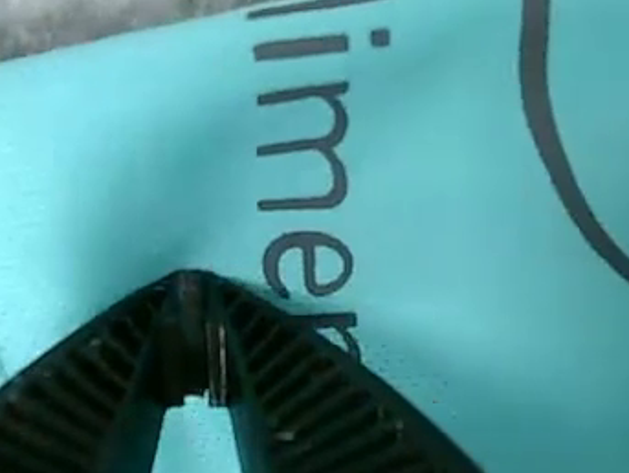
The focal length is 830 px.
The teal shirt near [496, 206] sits 4.7 in from the camera.
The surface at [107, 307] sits 4.7 in from the camera.
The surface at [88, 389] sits 4.0 in from the camera.
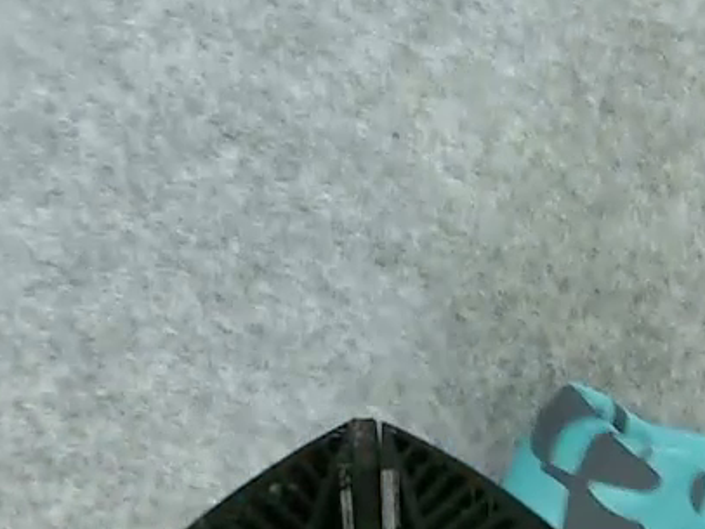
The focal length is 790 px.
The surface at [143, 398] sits 7.5 in from the camera.
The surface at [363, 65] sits 8.4 in from the camera.
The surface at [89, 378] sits 7.4 in from the camera.
